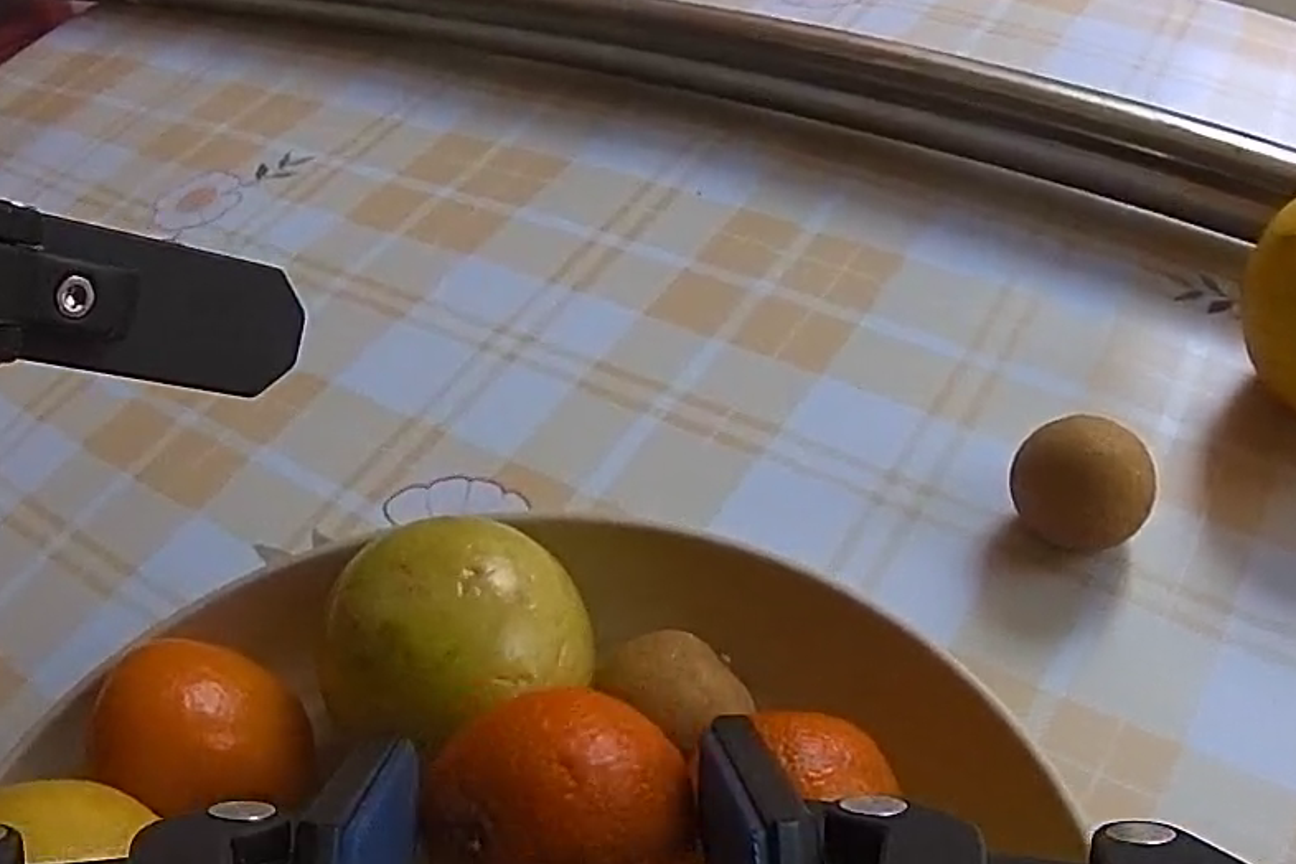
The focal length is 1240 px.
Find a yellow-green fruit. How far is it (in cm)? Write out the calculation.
Position in the image: (444, 620)
Opposite edges: (319, 675), (567, 576)
Apparent size = √((567 - 319)² + (675 - 576)²) = 267 px
True size ≈ 4.4 cm
Depth = focal length · true size / apparent size = 1240 · 4.4 / 267 = 20.4 cm
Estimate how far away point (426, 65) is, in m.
0.412
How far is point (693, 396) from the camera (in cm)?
28.0
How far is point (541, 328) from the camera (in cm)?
30.4
